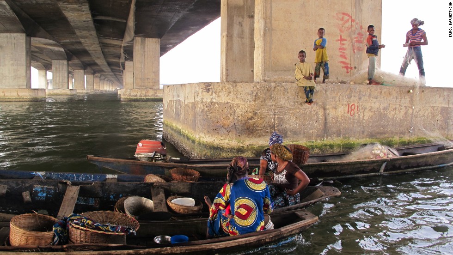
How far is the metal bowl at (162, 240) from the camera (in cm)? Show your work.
Edge pixels: (153, 239), (170, 239)
Real span ≈ 23.4 cm
Apparent span = 170 − 153 = 17 px
Focal length ≈ 330 px
Distance = focal length × real span / apparent span = 330 × 23.4 / 17 = 454.2 cm
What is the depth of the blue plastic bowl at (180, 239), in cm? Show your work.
Edge pixels: (170, 239), (188, 238)
Real span ≈ 24.0 cm
Apparent span = √((188 − 170)² + (239 − 238)²) = 18 px
Distance = focal length × real span / apparent span = 330 × 24.0 / 18 = 440.0 cm
